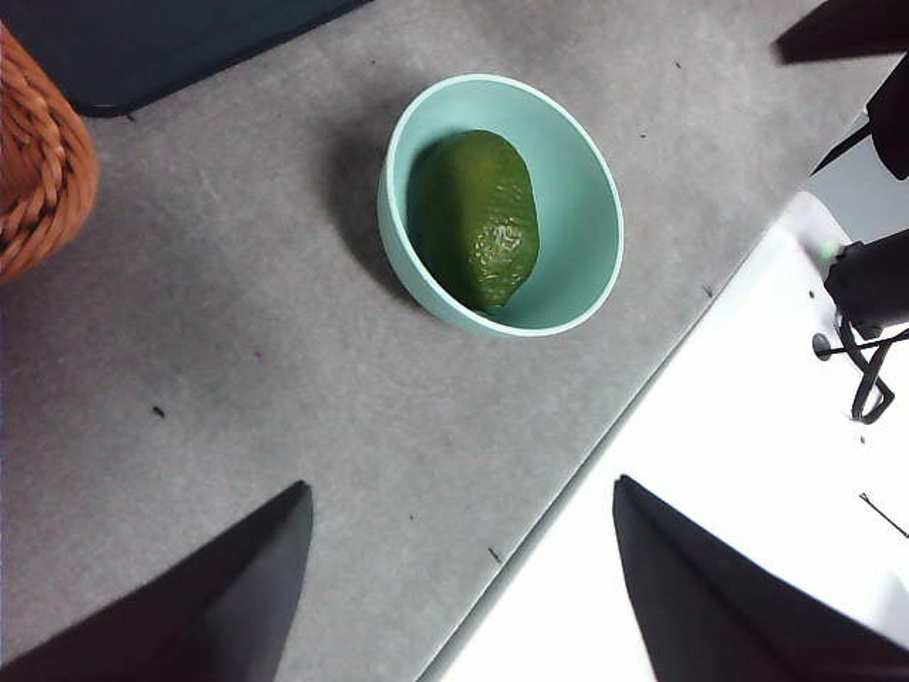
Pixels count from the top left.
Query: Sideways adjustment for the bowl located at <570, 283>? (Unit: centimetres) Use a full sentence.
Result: The left/right displacement of the bowl located at <570, 283> relative to the tool tip is 5.0 centimetres to the right.
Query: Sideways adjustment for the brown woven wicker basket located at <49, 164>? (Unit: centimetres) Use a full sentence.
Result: The left/right displacement of the brown woven wicker basket located at <49, 164> relative to the tool tip is 12.6 centimetres to the left.
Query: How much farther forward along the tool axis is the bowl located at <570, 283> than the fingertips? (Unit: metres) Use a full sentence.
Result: To be level with the bowl located at <570, 283>, the gripper must still advance 0.197 metres.
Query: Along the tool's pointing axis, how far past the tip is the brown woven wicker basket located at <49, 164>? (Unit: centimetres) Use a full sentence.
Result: The axial distance from the jaws to the brown woven wicker basket located at <49, 164> is 9.6 centimetres.
